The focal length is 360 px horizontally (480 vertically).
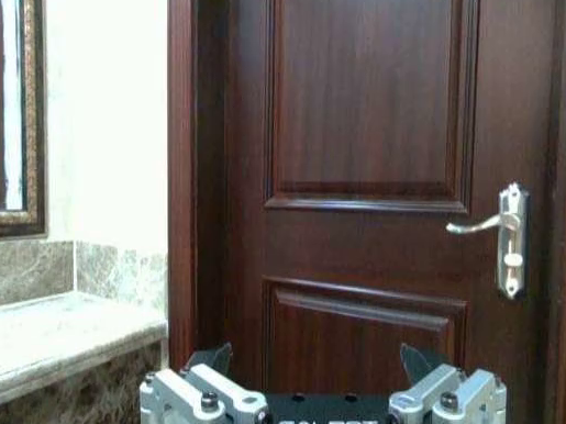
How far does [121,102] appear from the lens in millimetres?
927

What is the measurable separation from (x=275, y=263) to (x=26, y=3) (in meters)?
0.741

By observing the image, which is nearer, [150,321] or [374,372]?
[374,372]

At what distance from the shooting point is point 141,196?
0.880 meters

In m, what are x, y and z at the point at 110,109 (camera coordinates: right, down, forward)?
(-0.440, -0.197, 0.947)

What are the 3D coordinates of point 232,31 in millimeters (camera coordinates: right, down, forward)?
(-116, -317, 859)

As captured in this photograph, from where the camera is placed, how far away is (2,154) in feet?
2.798

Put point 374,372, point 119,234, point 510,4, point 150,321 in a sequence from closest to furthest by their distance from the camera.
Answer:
point 510,4
point 374,372
point 150,321
point 119,234

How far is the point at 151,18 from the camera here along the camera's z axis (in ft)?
2.911

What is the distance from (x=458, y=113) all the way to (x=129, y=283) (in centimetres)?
76.7

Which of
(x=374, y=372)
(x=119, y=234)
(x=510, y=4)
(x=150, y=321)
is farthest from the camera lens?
(x=119, y=234)

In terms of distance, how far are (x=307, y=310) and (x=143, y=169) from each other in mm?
467

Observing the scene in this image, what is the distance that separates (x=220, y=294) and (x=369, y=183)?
40.3 cm

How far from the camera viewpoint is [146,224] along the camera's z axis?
2.839ft

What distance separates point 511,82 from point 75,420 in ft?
2.896

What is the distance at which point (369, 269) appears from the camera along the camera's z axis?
69.5 cm

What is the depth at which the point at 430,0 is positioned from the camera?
2.119 ft

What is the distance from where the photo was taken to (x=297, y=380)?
2.552 feet

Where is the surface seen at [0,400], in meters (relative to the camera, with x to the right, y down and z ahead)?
(-0.418, 0.210, 0.538)

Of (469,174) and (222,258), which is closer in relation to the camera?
(469,174)

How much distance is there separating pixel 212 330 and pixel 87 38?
2.243ft

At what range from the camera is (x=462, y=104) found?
24.27 inches

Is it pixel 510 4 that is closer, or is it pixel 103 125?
pixel 510 4
